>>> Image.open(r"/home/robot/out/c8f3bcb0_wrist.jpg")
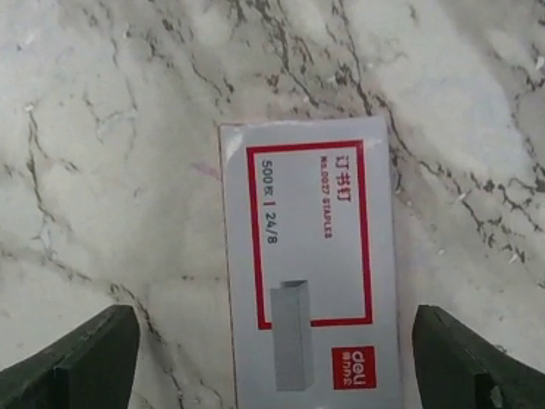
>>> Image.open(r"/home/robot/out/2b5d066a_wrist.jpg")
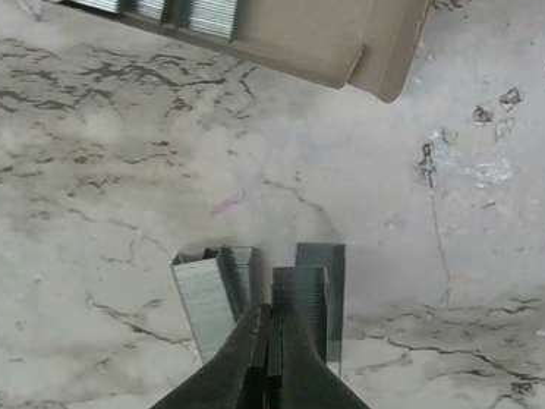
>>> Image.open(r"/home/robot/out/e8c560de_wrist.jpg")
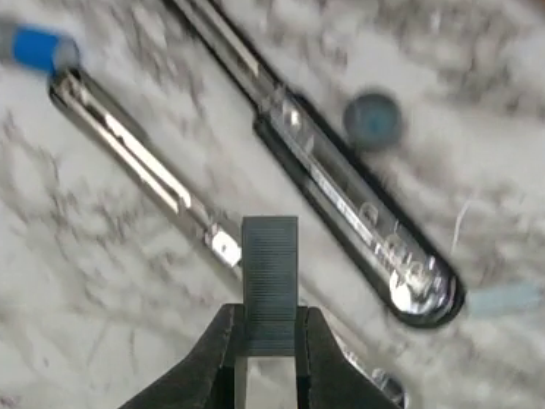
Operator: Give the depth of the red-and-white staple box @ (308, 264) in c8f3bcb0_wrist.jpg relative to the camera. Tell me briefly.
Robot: It's roughly 15.0 cm from the lens.
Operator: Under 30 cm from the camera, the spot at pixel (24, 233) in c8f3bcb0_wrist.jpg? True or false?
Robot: true
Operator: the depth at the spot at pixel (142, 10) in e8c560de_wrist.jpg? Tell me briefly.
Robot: Maybe 42.3 cm.
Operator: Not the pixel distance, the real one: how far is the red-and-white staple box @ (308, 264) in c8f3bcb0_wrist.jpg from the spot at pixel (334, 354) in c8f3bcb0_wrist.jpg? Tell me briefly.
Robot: roughly 2.2 cm
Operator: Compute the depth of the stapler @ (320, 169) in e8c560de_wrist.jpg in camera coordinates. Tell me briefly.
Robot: 34.1 cm, roughly.
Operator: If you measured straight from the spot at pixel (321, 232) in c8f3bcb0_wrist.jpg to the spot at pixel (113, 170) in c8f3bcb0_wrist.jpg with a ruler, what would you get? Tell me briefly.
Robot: About 5.5 cm, straight-line.
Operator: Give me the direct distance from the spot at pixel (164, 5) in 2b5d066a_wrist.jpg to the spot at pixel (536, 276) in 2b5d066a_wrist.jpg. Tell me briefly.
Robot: They're about 11.1 cm apart.
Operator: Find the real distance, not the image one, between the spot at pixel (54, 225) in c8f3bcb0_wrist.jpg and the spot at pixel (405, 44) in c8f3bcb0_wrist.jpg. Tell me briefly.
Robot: approx 9.8 cm
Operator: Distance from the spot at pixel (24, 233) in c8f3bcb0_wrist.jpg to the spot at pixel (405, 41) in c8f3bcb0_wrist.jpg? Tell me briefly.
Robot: Best guess: 10.7 cm.
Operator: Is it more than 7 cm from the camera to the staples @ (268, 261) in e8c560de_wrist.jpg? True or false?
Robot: true
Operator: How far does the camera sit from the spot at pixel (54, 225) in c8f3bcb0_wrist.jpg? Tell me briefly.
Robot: I'd say 16.4 cm.
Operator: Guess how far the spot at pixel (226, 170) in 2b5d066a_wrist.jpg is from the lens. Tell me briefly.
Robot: About 15.8 cm.
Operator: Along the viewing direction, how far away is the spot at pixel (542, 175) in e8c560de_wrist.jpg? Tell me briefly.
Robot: 33.1 cm or so.
